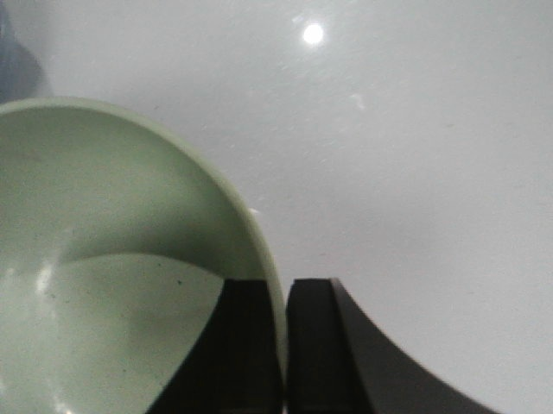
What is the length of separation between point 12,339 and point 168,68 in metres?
0.151

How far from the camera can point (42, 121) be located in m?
0.131

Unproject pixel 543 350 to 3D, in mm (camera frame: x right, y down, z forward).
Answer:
(120, 69, 191)

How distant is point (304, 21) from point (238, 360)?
198 mm

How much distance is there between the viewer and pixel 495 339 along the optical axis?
0.194 metres

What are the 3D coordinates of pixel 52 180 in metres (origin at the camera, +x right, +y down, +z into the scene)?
(-0.075, -0.006, 0.145)

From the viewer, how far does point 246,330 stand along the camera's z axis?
90 millimetres

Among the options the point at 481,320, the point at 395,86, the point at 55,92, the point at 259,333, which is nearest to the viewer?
the point at 259,333

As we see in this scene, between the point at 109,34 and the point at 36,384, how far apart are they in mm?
184

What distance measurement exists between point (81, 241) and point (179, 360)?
0.185 ft

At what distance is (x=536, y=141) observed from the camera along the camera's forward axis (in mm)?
208

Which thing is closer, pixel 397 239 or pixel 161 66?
pixel 397 239

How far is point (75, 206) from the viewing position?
152 millimetres

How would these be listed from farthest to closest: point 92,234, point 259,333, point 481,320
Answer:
point 481,320
point 92,234
point 259,333

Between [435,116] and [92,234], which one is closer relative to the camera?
[92,234]

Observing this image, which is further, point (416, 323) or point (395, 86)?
point (395, 86)

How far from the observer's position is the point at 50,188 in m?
0.146

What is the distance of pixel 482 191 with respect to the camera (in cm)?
20.6

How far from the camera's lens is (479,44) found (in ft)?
0.720

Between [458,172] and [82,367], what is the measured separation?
184mm

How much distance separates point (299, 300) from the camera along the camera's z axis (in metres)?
0.104

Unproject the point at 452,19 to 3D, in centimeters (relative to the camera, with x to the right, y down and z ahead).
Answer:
(9.3, -9.3, 22.4)

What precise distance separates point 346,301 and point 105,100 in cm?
19.0
